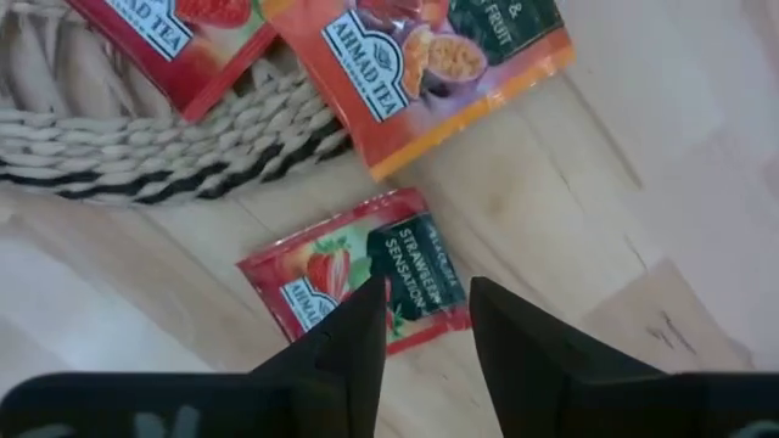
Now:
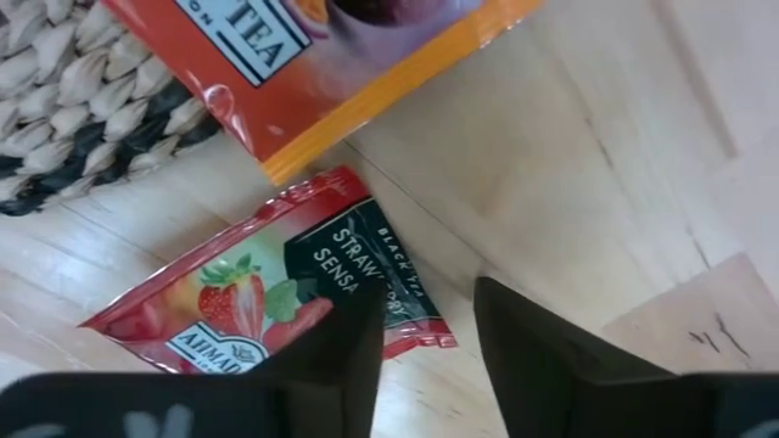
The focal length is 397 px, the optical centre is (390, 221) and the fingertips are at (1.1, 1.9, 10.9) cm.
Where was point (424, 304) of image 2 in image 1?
[456, 292]
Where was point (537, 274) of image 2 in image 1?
[530, 268]
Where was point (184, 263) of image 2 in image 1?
[306, 234]
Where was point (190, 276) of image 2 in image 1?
[307, 244]
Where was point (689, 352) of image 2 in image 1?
[651, 347]
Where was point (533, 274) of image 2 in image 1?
[528, 268]
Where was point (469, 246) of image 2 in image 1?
[485, 244]
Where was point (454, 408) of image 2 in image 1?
[472, 396]
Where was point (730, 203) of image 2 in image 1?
[648, 220]
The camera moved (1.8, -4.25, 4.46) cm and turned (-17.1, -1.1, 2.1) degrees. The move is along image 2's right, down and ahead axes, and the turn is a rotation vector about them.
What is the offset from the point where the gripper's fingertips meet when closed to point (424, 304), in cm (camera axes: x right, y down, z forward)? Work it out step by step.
Same point in image 1: (456, 292)
Lens distortion: small
Without the rotation = (456, 292) rotated by (17.1, 1.1, -2.1) degrees = (464, 170)
Disparity in y = 170 - 304 = -134 px
Pixels from centre = 170 - 221 = -51 px
Depth = (focal length * move down - pixels from centre * move ahead) / disparity = (397 * (-4.25) - (-51) * 4.46) / (-134) = (-1687.25 - (-227.46)) / (-134) = -1459.79 / (-134) = 10.9 cm
Right of the camera = (x - centre x) * depth / focal length = (424 - 390) * 10.9 / 397 = 0.9 cm
Down from the camera = (y - centre y) * depth / focal length = (304 - 221) * 10.9 / 397 = 2.3 cm
Offset = (right, down, depth) - fingertips = (0.9, 2.3, 10.9) - (1.1, 1.9, 10.9) = (-0.2, 0.4, 0.0) cm
Between the fingers? yes
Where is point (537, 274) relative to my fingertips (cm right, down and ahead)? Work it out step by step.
Same point in image 1: (530, 268)
Lens distortion: small
Without the rotation = (530, 268) rotated by (17.1, 1.1, -2.1) degrees = (540, 143)
Disparity in y = 143 - 274 = -131 px
Pixels from centre = 143 - 221 = -78 px
Depth = (focal length * move down - pixels from centre * move ahead) / disparity = (397 * (-4.25) - (-78) * 4.46) / (-131) = (-1687.25 - (-347.88)) / (-131) = -1339.37 / (-131) = 10.2 cm
Right of the camera = (x - centre x) * depth / focal length = (537 - 390) * 10.2 / 397 = 3.8 cm
Down from the camera = (y - centre y) * depth / focal length = (274 - 221) * 10.2 / 397 = 1.4 cm
Offset = (right, down, depth) - fingertips = (3.8, 1.4, 10.2) - (1.1, 1.9, 10.9) = (2.7, -0.5, -0.7) cm
Between the fingers? maybe
